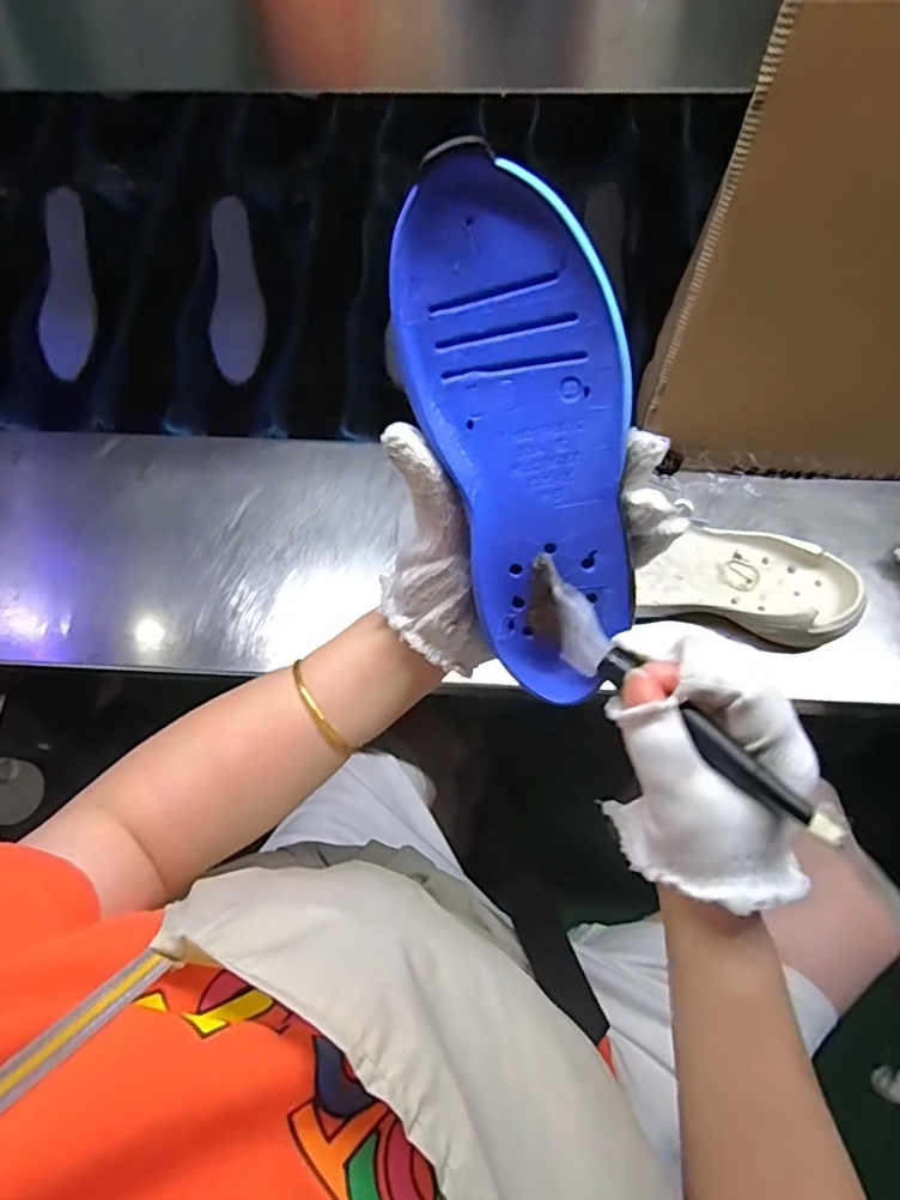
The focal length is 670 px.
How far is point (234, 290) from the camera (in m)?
0.732
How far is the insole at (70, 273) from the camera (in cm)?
74.1
